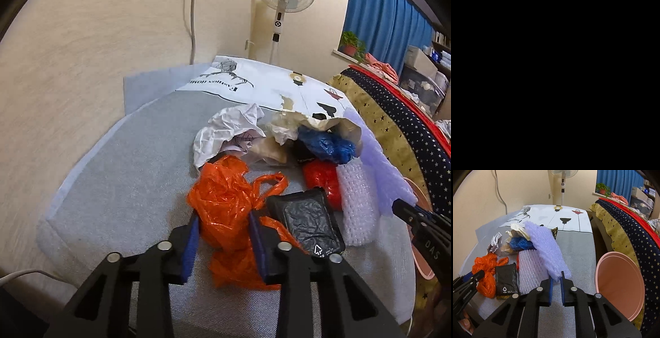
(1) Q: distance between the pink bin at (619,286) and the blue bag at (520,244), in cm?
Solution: About 42.7cm, straight-line.
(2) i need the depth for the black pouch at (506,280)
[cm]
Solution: Its depth is about 14.6cm.
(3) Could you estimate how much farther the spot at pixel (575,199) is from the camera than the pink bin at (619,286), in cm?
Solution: Around 94.6cm deeper.
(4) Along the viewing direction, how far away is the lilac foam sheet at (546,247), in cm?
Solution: The camera is 13.2cm from the lilac foam sheet at (546,247).
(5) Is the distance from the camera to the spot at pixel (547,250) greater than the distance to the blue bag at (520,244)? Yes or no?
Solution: No.
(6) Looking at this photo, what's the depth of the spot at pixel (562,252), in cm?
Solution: Maybe 22.0cm.
